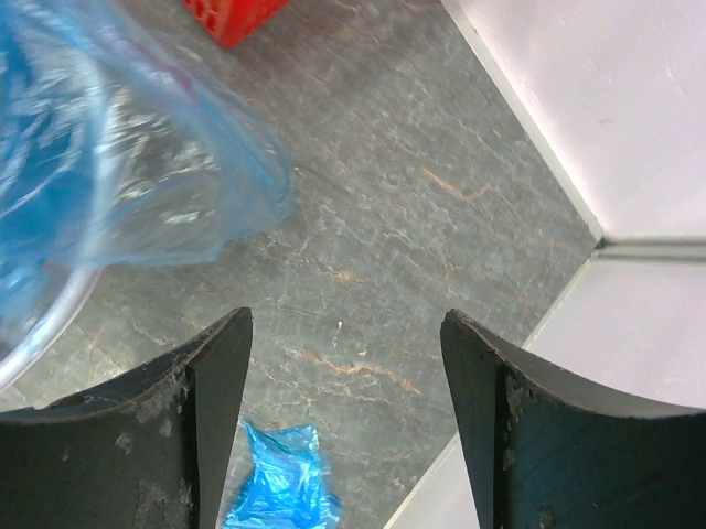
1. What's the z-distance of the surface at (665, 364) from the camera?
503 mm.
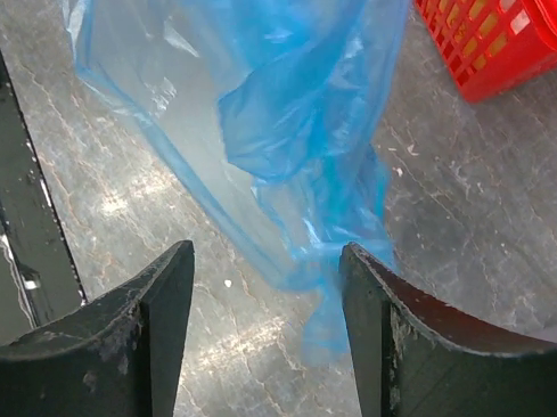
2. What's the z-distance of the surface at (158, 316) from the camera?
102 mm.
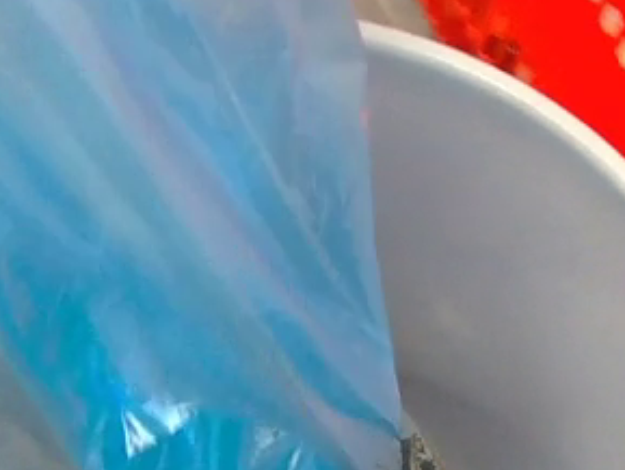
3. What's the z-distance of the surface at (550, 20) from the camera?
381 mm.
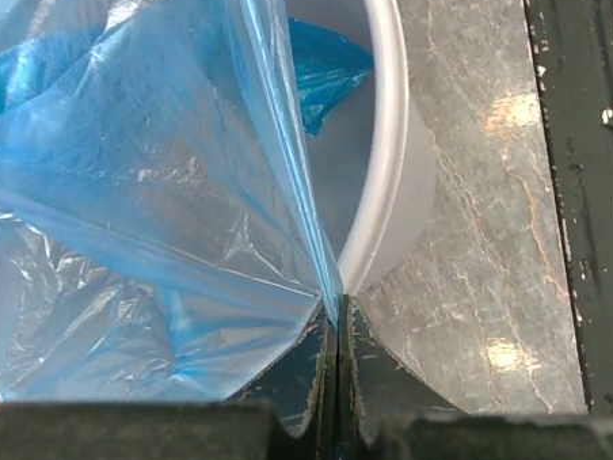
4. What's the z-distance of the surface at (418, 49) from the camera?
430 mm.
